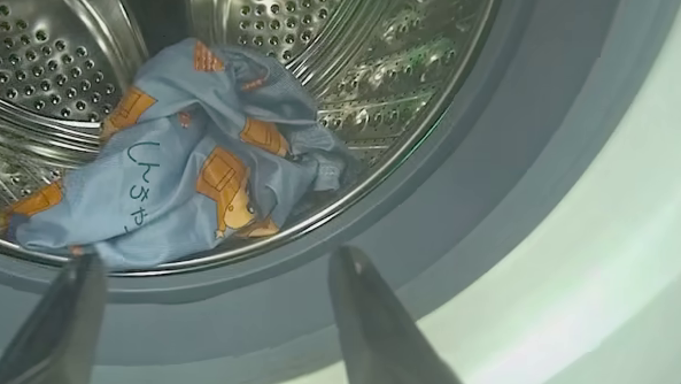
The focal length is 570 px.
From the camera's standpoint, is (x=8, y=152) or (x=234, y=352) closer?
(x=234, y=352)

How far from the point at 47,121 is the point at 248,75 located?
311mm

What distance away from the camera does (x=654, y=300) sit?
0.912 ft

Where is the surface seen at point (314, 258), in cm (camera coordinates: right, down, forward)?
(-1.4, 3.4, 29.5)

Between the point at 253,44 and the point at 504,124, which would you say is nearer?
the point at 504,124

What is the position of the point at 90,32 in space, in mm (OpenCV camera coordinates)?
(-226, -145, 477)

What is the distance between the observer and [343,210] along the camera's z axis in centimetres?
31.1

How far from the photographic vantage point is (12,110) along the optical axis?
0.493 meters

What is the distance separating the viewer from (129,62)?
502mm

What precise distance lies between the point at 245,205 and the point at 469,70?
5.04 inches

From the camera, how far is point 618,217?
0.852 ft

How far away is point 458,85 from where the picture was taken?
0.288m

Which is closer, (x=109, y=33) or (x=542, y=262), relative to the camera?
(x=542, y=262)

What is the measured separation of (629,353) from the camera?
0.299 m

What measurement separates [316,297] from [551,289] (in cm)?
10.4

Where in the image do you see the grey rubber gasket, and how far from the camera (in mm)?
(532, 143), 232 mm

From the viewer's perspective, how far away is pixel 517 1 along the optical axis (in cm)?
23.8

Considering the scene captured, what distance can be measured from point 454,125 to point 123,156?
162 millimetres
